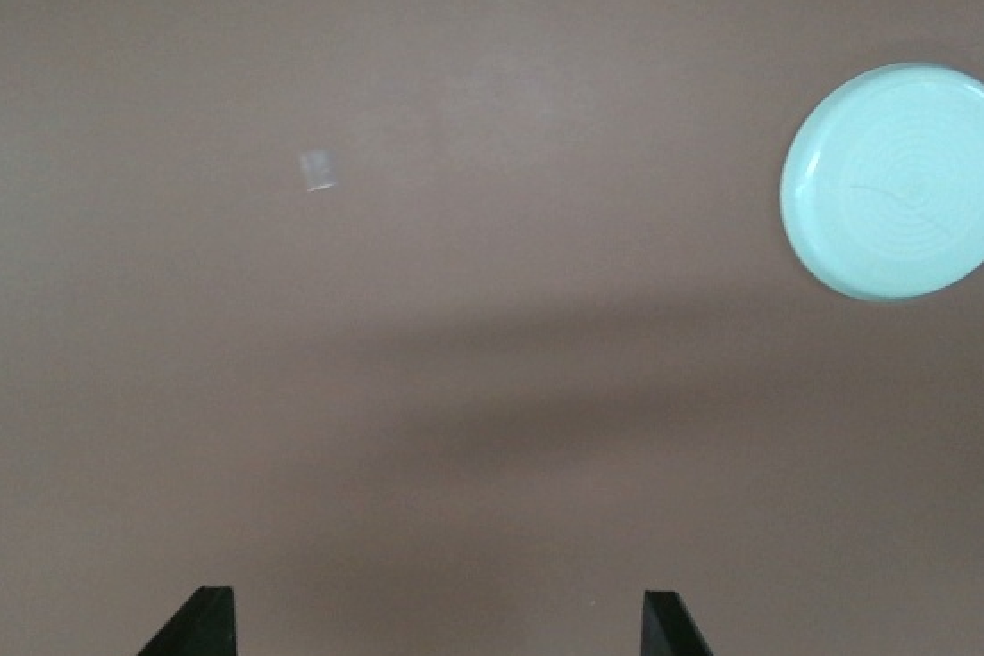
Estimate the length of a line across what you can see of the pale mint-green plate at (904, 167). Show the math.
Actual span ≈ 17.4 cm
Opposite edges: (903, 65), (903, 297)
Span in pixels = 297 − 65 = 232 px
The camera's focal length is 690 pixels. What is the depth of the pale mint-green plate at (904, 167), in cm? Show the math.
Distance from the camera = focal length × actual span / span in pixels = 690 × 17.4 / 232 = 51.7 cm
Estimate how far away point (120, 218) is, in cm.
56.3
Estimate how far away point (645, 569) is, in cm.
61.2
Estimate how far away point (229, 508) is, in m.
0.616
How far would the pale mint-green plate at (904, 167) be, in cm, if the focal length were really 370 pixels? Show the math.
Distance from the camera = focal length × actual span / span in pixels = 370 × 17.4 / 232 = 27.7 cm
